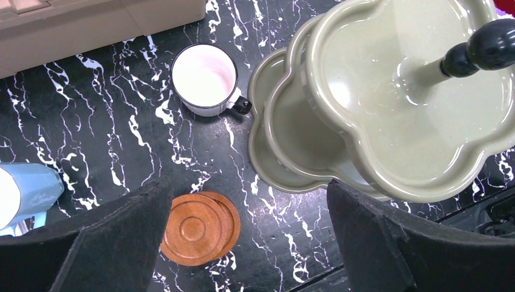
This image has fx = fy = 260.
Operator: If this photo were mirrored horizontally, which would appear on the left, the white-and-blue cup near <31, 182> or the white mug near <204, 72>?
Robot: the white mug
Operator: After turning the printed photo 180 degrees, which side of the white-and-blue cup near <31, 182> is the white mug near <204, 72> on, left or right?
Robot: left
